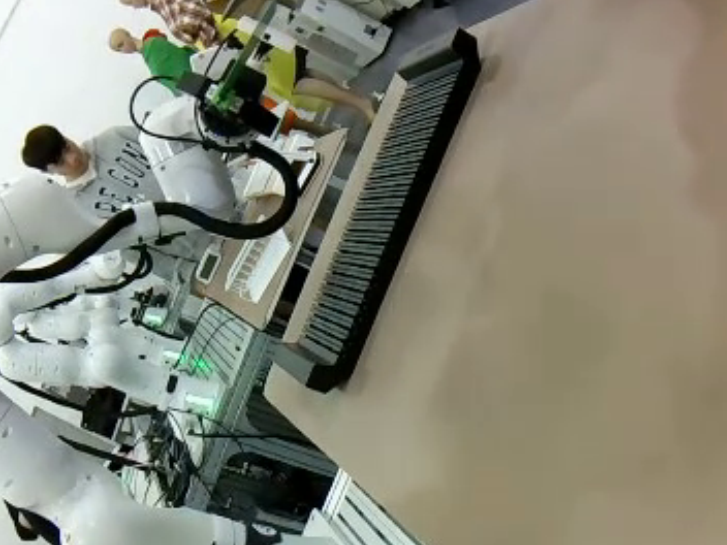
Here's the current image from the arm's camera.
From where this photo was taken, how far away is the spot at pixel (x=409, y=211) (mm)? About 884 mm.
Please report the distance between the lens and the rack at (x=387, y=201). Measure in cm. Around 93.6 cm.
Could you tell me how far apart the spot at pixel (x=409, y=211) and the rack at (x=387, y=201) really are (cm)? Close to 6.1 cm.
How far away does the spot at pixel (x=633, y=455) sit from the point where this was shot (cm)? Close to 42.3 cm.
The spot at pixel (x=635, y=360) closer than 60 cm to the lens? Yes.
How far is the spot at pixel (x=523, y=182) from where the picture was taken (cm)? The depth is 68.7 cm.
